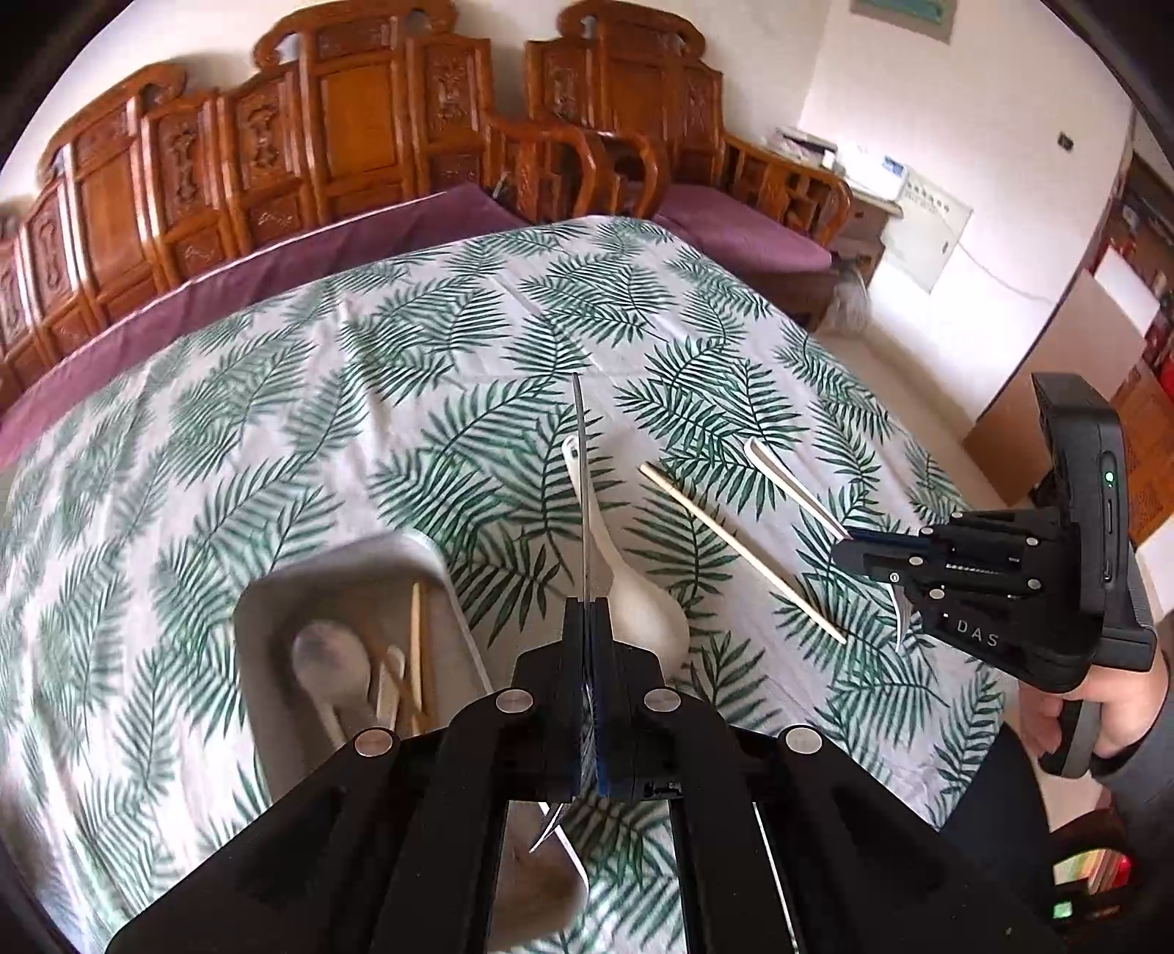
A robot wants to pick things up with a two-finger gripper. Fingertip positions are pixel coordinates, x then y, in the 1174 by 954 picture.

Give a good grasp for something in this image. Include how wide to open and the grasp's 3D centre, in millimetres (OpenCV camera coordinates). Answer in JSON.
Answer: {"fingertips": [[562, 470], [600, 470]], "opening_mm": 27, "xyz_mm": [-4, -21, 318]}

